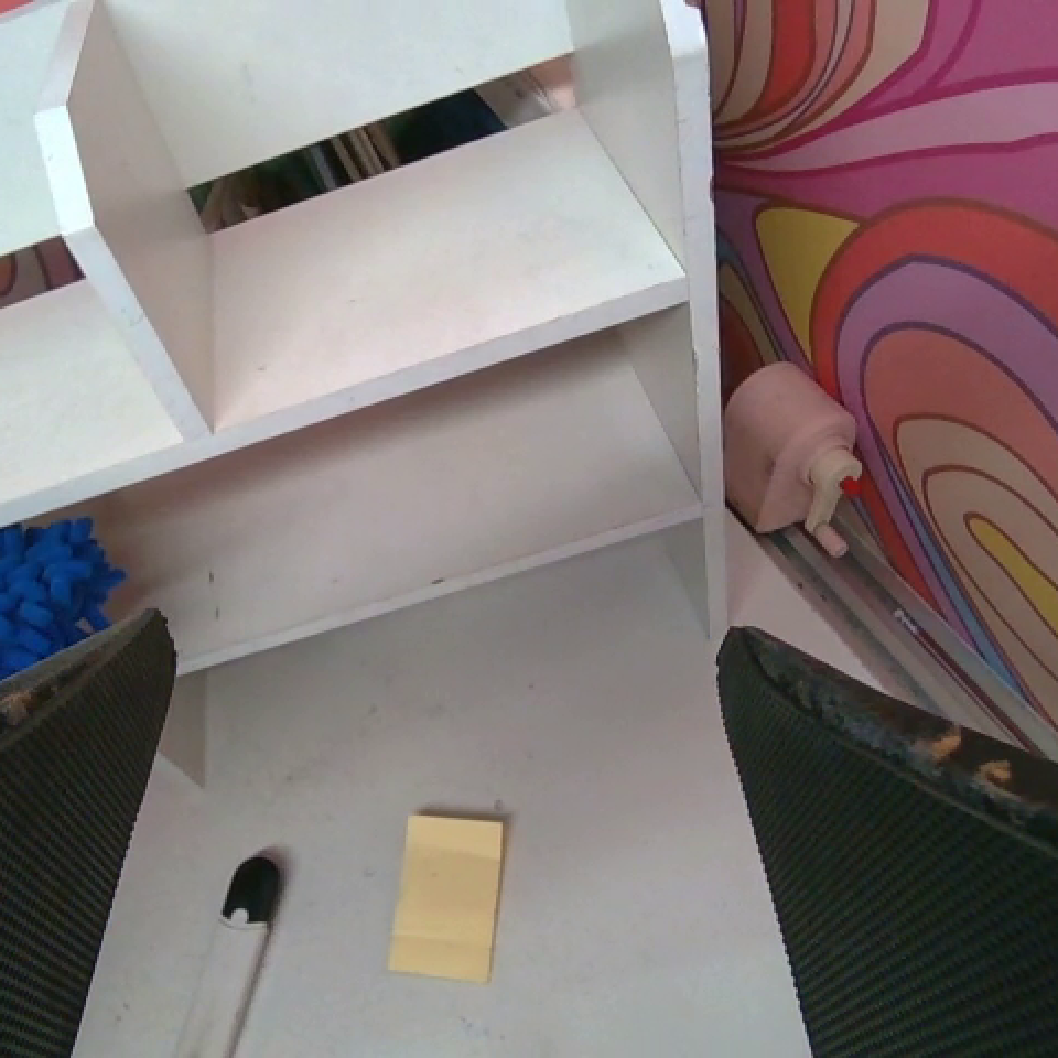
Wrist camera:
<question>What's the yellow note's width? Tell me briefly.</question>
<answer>49 mm wide.</answer>
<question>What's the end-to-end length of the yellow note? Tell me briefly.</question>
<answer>It comes to about 74 mm.</answer>
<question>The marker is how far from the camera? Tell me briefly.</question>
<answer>Depth: 431 mm.</answer>
